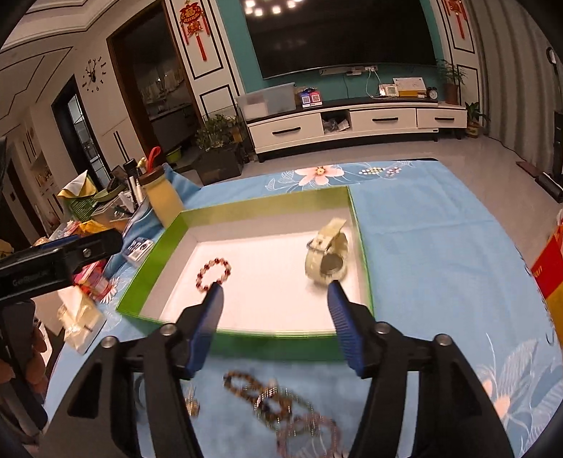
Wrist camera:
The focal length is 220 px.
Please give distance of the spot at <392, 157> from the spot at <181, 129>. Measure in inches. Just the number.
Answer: 124
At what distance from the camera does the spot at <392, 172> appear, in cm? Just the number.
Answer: 43
